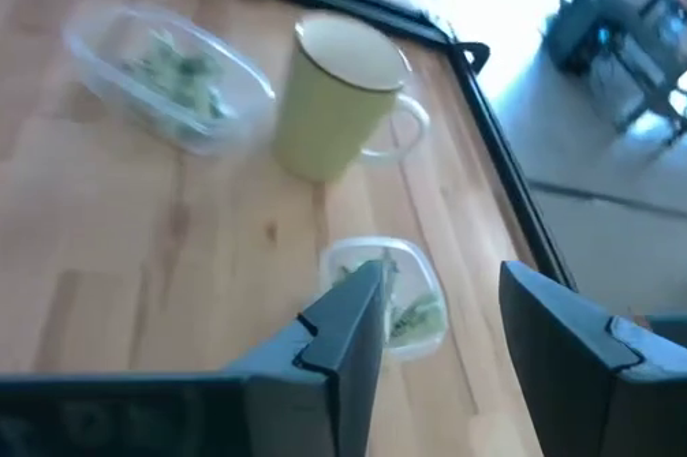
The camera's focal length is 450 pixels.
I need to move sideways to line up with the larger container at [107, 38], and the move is 25.5 cm left.
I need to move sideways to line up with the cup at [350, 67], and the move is 5.7 cm left.
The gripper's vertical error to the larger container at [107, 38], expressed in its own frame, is 6.0 cm up.
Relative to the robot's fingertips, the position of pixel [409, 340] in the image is lower.
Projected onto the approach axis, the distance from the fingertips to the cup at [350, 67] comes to 26.2 cm.
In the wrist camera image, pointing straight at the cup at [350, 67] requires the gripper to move up.
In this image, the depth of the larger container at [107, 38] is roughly 35.4 cm.
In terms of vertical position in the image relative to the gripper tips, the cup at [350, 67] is further up.
